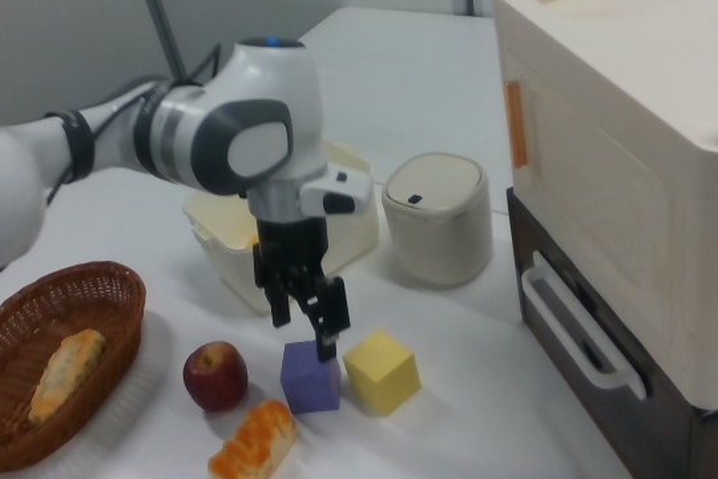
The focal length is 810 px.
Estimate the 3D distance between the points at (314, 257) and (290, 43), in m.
0.226
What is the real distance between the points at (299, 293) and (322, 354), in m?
0.073
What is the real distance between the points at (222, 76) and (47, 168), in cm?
17.6
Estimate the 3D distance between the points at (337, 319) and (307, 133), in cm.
20.6
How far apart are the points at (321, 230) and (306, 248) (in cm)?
2.5
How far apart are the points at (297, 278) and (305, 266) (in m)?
0.027
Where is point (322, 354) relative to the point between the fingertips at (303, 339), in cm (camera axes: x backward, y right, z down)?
4.6, 2.1, 0.5
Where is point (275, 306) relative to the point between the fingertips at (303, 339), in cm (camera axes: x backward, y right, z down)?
-2.1, -3.3, -3.4
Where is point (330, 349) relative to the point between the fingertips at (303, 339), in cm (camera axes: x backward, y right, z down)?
5.1, 2.9, -0.2
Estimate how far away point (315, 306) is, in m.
0.857
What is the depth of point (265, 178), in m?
0.798
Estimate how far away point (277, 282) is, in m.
0.891
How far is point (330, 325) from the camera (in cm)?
83.0
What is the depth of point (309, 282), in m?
0.844
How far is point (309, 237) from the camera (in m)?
0.832
